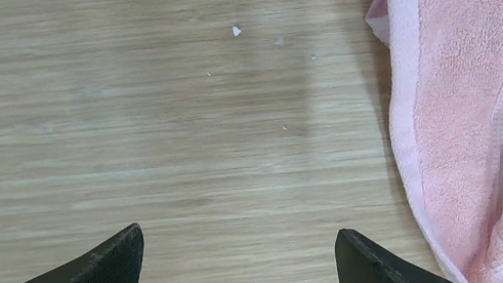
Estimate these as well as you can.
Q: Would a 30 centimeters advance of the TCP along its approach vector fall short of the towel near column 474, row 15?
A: no
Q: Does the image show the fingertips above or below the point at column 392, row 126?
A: In the image, the fingertips are below the point at column 392, row 126.
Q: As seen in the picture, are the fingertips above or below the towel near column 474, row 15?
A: The fingertips appear below the towel near column 474, row 15 in the picture.
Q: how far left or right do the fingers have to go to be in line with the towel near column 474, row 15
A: 4.8 inches to the right, roughly.
